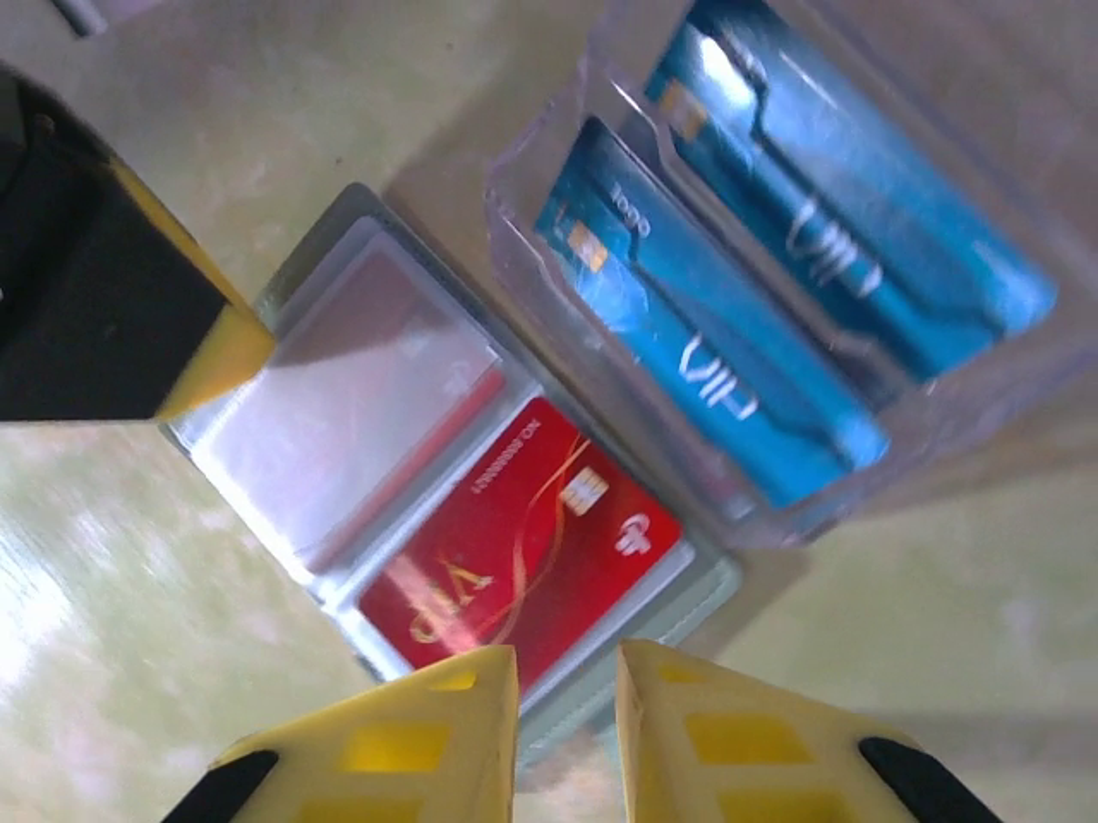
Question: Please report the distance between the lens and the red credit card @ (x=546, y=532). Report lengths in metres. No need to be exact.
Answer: Roughly 0.18 metres.

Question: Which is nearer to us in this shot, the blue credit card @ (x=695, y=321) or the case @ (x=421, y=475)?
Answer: The blue credit card is closer to the camera.

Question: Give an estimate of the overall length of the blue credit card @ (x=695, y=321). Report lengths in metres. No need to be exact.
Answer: 0.09 metres or so.

